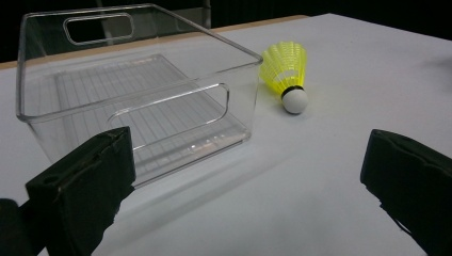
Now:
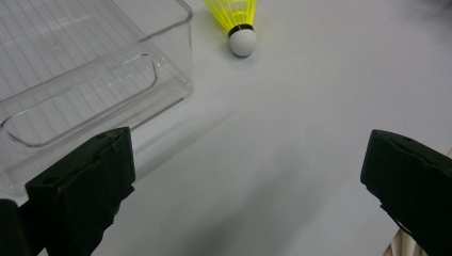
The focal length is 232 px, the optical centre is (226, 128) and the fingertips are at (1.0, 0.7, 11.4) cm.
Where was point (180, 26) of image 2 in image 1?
[254, 65]
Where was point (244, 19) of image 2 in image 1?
[296, 82]
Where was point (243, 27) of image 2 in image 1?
[295, 88]
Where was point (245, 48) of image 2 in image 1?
[298, 105]
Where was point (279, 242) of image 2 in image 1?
out of view
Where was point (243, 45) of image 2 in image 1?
[296, 102]
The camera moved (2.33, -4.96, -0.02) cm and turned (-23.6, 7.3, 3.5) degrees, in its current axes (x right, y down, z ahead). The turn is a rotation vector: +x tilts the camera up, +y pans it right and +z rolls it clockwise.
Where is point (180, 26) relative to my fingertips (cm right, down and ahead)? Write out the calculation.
In image 1: (254, 65)
Lens distortion: small
Without the rotation = (254, 65) rotated by (23.6, -7.3, -3.5) degrees = (219, -59)
Shift in y = -59 − 26 = -85 px
Pixels from centre = -59 − 128 = -187 px
Depth = (focal length × move down − pixels from centre × move ahead) / shift = (232 × (-4.96) − (-187) × (-0.02)) / (-85) = (-1150.72 − 3.74) / (-85) = -1154.46 / (-85) = 13.6 cm
Right of the camera = (x − centre x) × depth / focal length = (180 − 226) × 13.6 / 232 = -2.7 cm
Down from the camera = (y − centre y) × depth / focal length = (26 − 128) × 13.6 / 232 = -6.0 cm
From the fingertips = (right, down, depth) − fingertips = (-2.7, -6.0, 13.6) − (1.0, 0.7, 11.4) = (-3.7, -6.7, 2.2) cm
Would closing now pinch that exact spot? no
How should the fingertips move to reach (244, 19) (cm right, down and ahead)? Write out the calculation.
In image 1: (296, 82)
Lens distortion: small
Without the rotation = (296, 82) rotated by (23.6, -7.3, -3.5) degrees = (268, -34)
Shift in y = -34 − 19 = -53 px
Pixels from centre = -34 − 128 = -162 px
Depth = (focal length × move down − pixels from centre × move ahead) / shift = (232 × (-4.96) − (-162) × (-0.02)) / (-53) = (-1150.72 − 3.24) / (-53) = -1153.96 / (-53) = 21.8 cm
Right of the camera = (x − centre x) × depth / focal length = (244 − 226) × 21.8 / 232 = 1.7 cm
Down from the camera = (y − centre y) × depth / focal length = (19 − 128) × 21.8 / 232 = -10.2 cm
From the fingertips = (right, down, depth) − fingertips = (1.7, -10.2, 21.8) − (1.0, 0.7, 11.4) = (0.7, -10.9, 10.4) cm
Would closing now pinch that exact spot? no
